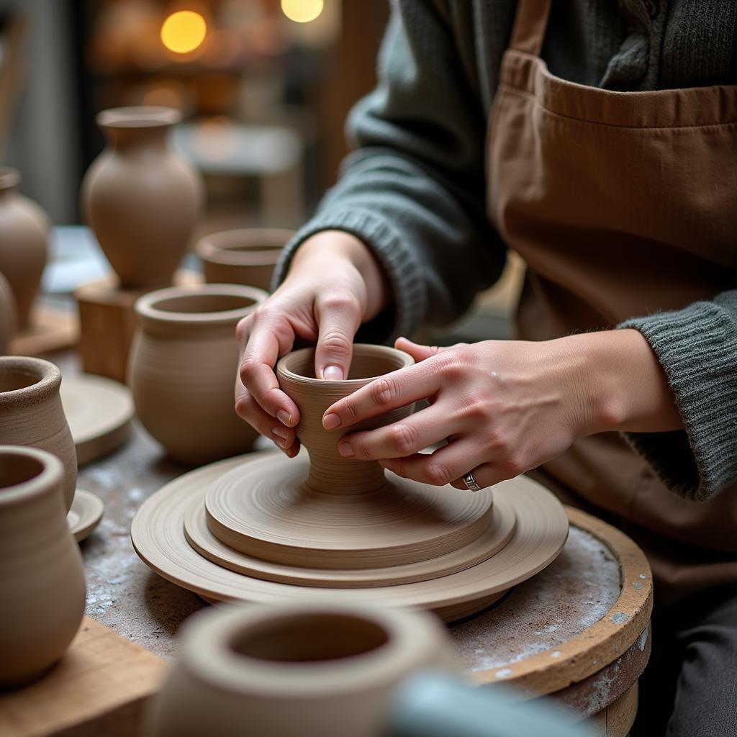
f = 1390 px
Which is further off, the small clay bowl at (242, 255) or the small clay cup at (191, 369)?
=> The small clay bowl
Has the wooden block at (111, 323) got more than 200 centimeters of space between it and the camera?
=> No
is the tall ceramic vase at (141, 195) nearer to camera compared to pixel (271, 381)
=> No
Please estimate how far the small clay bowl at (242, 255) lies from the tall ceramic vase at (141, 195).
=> About 9.5 centimeters
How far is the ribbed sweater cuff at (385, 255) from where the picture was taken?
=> About 98.1 centimeters
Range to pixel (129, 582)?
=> About 84.3 centimeters
